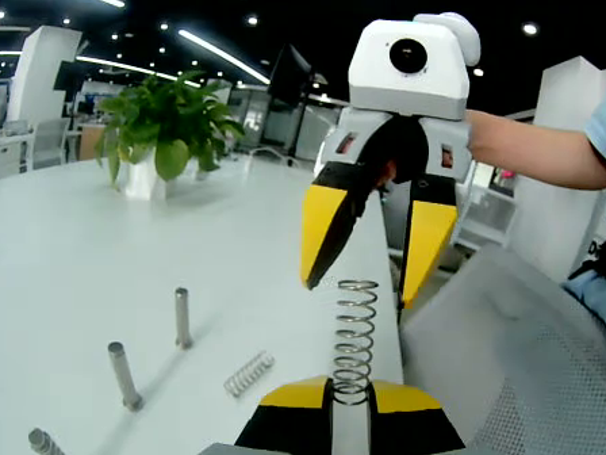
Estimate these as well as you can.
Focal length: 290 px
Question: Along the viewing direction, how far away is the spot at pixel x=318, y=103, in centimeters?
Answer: Estimated at 594.1 centimeters.

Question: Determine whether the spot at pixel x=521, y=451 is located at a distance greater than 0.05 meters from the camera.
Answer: Yes.

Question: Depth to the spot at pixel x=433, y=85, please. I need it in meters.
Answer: It's roughly 0.144 meters from the lens.

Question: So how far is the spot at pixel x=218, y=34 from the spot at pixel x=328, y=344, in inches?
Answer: I'd say 221.4 inches.

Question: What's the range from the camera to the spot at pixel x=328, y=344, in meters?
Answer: Roughly 0.279 meters.

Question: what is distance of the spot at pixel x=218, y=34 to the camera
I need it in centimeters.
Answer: Depth: 421.8 centimeters.

